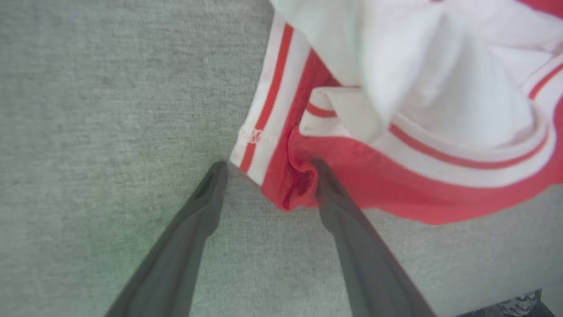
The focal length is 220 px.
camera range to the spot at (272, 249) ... 11 cm.
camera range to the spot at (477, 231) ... 13 cm.
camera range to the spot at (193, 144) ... 9 cm.
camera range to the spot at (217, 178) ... 9 cm.
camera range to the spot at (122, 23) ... 8 cm.
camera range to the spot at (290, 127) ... 9 cm.
